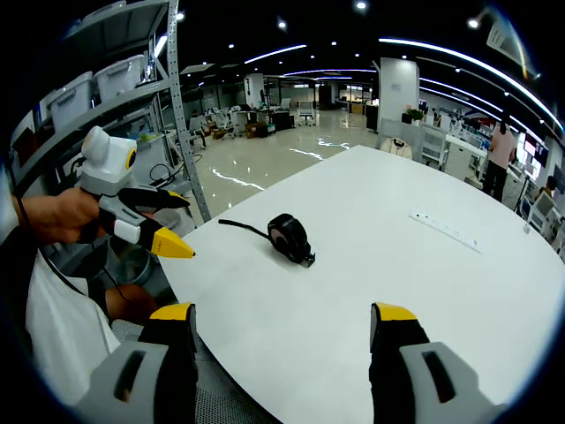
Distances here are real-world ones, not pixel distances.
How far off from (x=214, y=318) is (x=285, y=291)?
0.142 m

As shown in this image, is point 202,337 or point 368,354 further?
point 202,337

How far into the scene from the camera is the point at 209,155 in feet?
12.157

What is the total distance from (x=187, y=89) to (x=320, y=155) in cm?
514.1

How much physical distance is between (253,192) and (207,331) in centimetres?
216.3

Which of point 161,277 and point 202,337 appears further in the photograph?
point 161,277

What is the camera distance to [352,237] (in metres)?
0.426

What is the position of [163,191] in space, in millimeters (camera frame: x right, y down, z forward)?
(-198, -43, 254)

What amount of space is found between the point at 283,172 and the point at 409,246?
2.476 metres

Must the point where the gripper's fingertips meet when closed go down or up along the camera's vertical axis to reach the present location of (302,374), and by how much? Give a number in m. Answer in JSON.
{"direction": "down", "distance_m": 0.168}

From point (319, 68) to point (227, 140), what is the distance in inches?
159.36

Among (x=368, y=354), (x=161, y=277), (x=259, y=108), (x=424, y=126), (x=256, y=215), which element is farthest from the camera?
(x=259, y=108)

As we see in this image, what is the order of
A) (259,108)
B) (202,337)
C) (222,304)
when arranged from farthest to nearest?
(259,108) → (222,304) → (202,337)

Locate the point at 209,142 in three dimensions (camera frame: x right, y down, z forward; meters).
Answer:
(-2.114, -2.081, 4.569)

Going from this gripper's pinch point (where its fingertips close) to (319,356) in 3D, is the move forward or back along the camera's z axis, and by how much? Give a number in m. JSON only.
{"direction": "forward", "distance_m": 0.099}

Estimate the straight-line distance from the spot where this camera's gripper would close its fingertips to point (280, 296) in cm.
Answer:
21.1

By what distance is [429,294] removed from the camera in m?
0.271

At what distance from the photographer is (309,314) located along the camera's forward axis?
287mm

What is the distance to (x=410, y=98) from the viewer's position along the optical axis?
3.574 meters

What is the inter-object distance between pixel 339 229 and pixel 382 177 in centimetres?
39.1

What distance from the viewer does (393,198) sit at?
1.819ft

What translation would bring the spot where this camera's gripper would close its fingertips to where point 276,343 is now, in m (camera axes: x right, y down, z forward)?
(-0.019, 0.136, 0.122)

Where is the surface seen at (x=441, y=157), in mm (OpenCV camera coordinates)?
(2418, -936, 2037)

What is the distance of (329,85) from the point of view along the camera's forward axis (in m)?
5.192

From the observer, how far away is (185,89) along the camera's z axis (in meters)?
4.455

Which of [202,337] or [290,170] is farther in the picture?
[290,170]

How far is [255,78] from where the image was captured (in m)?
4.837
